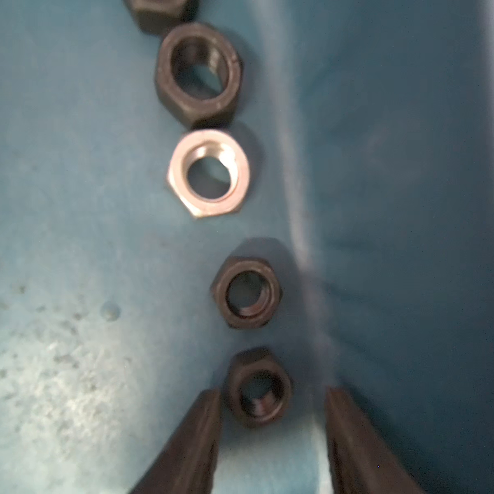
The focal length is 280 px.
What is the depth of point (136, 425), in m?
0.10
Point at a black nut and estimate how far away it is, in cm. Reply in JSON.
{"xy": [192, 45], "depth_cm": 8.7}
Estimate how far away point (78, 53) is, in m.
0.09
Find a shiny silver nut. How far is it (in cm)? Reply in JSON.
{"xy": [201, 145], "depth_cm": 8.9}
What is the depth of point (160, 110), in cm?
9.4
